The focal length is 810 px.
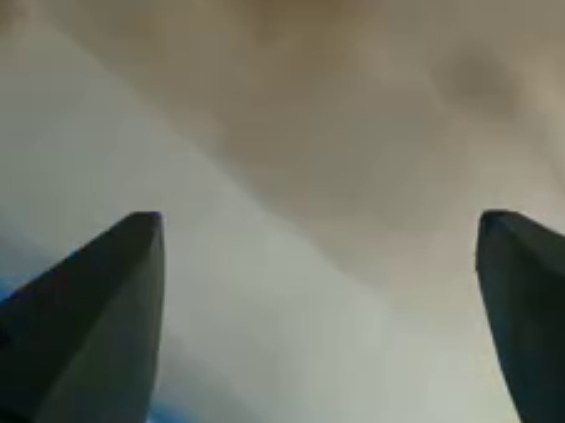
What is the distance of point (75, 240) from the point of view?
138 mm

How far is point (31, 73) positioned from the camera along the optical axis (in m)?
0.123

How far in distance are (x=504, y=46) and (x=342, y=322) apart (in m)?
0.056

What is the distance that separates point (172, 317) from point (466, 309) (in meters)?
0.051

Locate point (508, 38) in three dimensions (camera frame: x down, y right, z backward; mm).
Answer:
(-26, 34, -120)

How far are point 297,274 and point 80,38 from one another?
0.176ft

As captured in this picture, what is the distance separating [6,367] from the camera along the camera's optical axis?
66 millimetres

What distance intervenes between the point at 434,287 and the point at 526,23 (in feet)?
0.158

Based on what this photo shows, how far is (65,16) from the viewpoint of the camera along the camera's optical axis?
0.118 metres

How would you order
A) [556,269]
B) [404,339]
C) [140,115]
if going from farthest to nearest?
[404,339] > [140,115] > [556,269]

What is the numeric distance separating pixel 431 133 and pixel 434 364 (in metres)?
0.046

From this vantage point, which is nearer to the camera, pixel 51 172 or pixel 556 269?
pixel 556 269

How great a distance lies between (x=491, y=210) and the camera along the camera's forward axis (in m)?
0.132

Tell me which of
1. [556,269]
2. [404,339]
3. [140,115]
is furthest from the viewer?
[404,339]

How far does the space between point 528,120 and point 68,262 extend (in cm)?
7.5

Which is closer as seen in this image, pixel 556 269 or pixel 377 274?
pixel 556 269

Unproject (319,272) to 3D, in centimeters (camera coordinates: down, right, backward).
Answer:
(1.0, 0.6, -14.1)

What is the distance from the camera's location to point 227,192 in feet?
0.437

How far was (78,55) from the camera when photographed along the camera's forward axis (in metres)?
0.121

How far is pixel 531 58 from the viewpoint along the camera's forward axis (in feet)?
0.399

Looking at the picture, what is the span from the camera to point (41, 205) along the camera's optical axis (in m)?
0.134

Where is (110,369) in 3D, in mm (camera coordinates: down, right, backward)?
(15, -16, -78)
